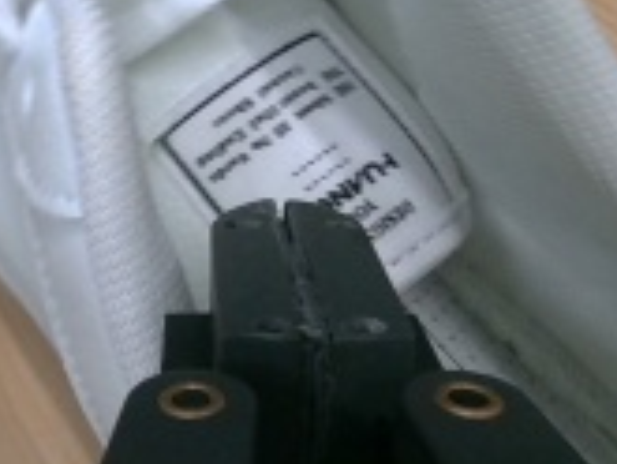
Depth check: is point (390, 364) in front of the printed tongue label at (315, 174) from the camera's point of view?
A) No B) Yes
B
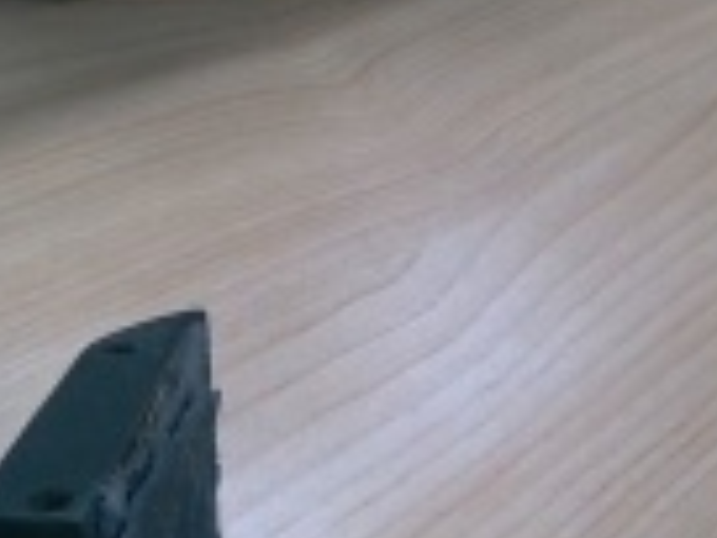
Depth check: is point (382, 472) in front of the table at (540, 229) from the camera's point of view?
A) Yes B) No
A
